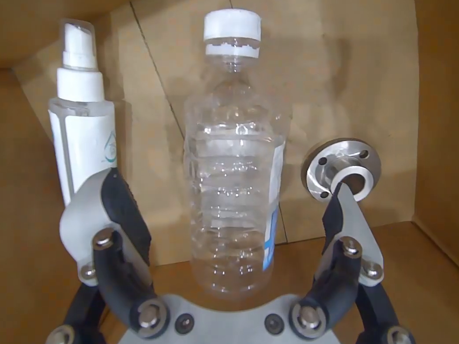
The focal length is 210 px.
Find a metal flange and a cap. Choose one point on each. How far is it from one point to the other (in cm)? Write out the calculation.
Metal flange: at (343, 171), depth ≈ 15.6 cm
Cap: at (233, 34), depth ≈ 10.4 cm
Gap across the image ≈ 10.7 cm
Depth gap = 15.6 - 10.4 = 5.2 cm
Straight-line distance = sqrt(gap across the image^2 + depth gap^2) = sqrt(10.7^2 + 5.2^2) = 11.9 cm
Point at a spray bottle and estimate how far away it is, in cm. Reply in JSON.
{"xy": [83, 125], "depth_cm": 13.2}
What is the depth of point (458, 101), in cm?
10.9
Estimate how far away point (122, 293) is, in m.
0.063
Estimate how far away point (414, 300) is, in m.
0.128
